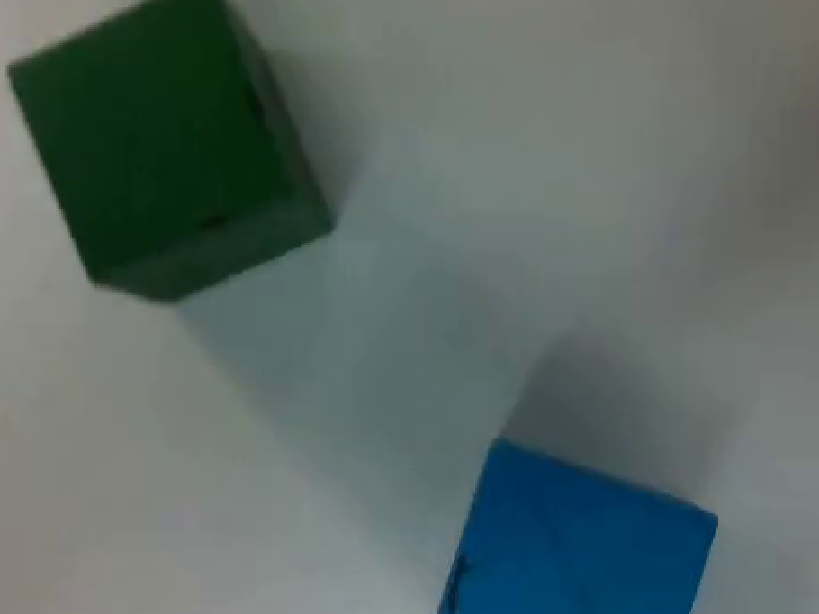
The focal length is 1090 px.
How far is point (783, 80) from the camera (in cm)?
26.6
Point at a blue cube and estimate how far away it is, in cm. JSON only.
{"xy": [576, 575], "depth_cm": 22.3}
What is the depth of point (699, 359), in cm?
26.8
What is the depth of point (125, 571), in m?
0.282
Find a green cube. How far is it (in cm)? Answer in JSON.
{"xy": [164, 134], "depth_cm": 23.2}
